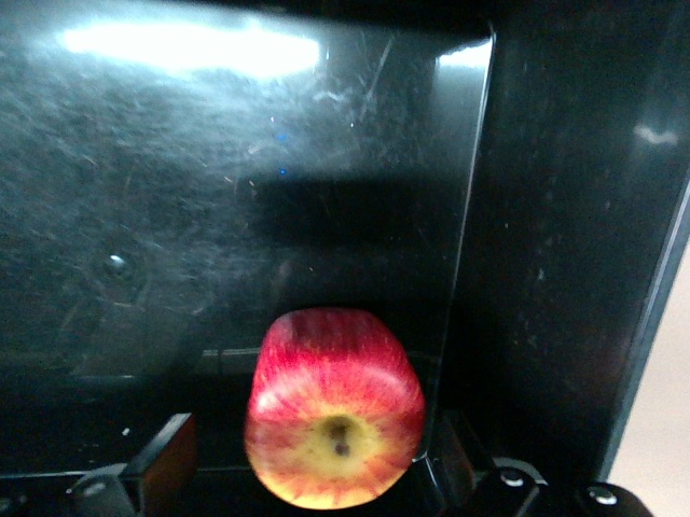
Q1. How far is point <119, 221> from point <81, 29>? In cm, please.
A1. 7

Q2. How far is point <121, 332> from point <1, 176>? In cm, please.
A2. 8

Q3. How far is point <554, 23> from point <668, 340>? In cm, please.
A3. 18

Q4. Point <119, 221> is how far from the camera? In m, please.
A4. 0.17

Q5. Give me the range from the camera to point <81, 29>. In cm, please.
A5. 15

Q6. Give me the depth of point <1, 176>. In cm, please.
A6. 16

